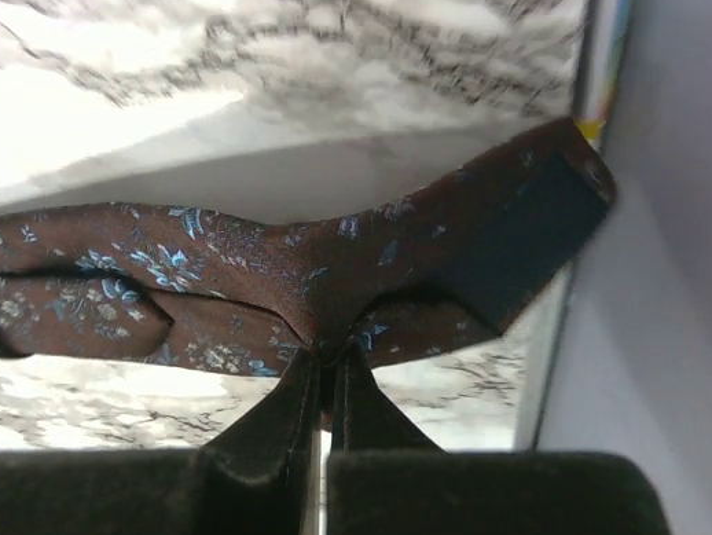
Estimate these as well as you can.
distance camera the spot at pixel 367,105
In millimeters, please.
144 millimeters.
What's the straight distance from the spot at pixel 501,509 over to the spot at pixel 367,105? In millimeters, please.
127 millimeters.
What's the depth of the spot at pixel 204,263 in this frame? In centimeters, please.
15.9 centimeters.
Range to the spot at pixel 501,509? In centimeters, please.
3.1 centimeters.
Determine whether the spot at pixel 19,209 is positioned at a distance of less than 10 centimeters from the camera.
No.
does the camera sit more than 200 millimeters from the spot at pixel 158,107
No.
